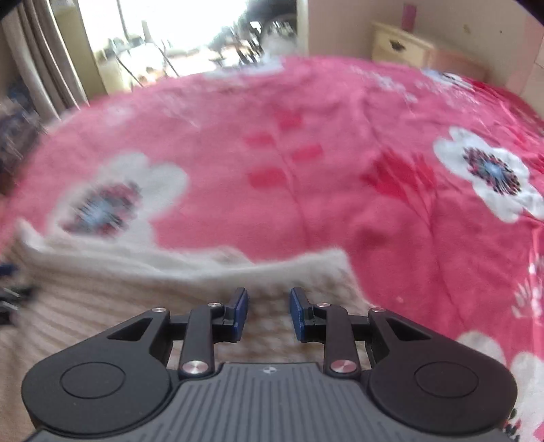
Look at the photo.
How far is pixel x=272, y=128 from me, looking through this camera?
14.5 inches
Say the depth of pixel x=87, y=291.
6.1 inches
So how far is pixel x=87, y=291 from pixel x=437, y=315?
11.6 inches
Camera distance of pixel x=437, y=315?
7.4 inches
